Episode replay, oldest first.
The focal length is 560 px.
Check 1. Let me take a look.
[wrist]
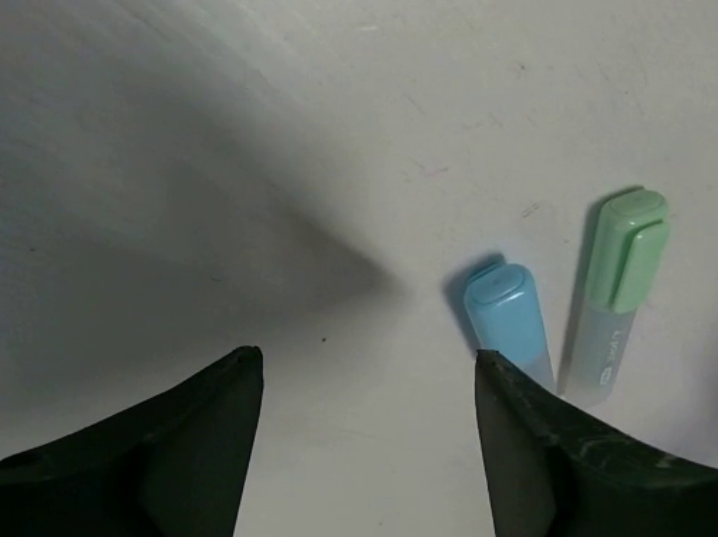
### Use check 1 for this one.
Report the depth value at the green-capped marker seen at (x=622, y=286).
I'd estimate 0.194 metres.

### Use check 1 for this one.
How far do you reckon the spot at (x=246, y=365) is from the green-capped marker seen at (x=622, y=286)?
Somewhere around 0.136 metres.

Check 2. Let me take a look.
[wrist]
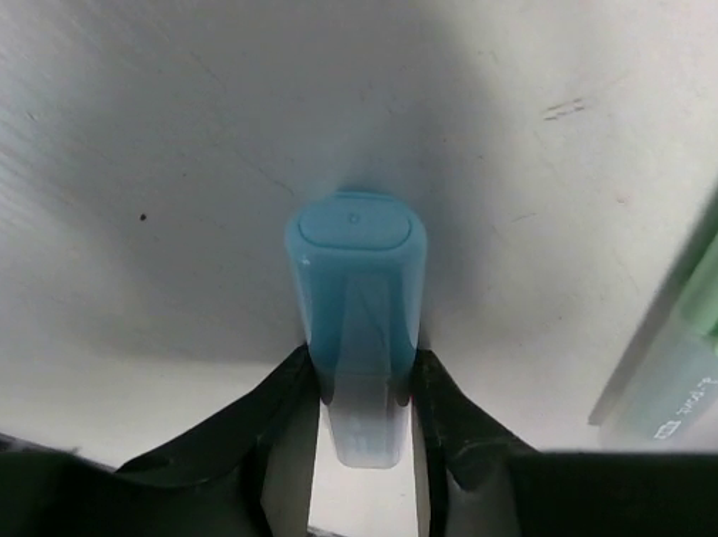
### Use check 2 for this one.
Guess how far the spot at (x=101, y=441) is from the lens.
0.194 metres from the camera.

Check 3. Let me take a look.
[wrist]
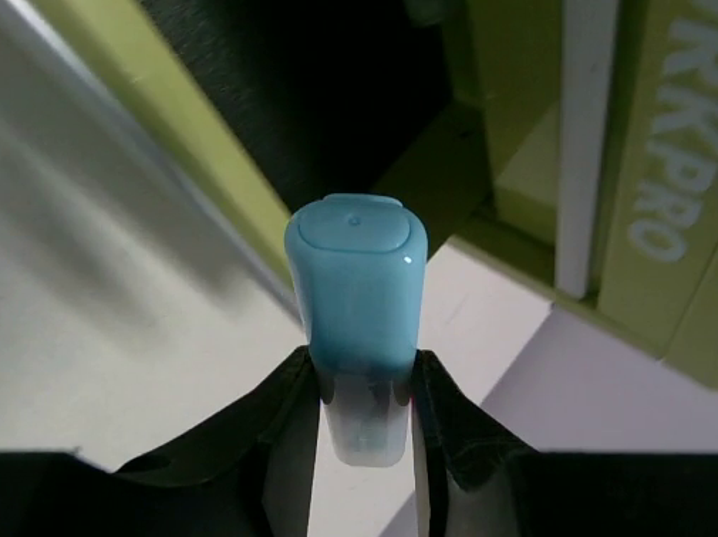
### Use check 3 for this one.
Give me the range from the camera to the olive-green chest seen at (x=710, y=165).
0.130 metres or so.

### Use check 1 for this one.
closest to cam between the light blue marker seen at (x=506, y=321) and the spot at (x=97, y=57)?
The spot at (x=97, y=57) is closest.

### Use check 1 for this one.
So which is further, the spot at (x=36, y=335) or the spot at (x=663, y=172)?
The spot at (x=663, y=172) is farther.

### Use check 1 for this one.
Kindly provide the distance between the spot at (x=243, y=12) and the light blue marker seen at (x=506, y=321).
It comes to 0.120 metres.

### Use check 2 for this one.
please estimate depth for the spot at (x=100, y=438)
Estimated at 0.193 metres.

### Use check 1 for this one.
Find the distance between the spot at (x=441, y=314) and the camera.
Around 0.194 metres.

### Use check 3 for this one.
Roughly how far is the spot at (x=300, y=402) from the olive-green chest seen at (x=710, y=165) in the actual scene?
My estimate is 0.110 metres.

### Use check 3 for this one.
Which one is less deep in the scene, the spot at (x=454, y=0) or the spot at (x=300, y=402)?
I'd say the spot at (x=300, y=402).

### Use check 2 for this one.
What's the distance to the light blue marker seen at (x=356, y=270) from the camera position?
It's roughly 0.102 metres from the lens.

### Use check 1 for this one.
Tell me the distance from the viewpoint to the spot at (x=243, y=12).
It's about 0.115 metres away.

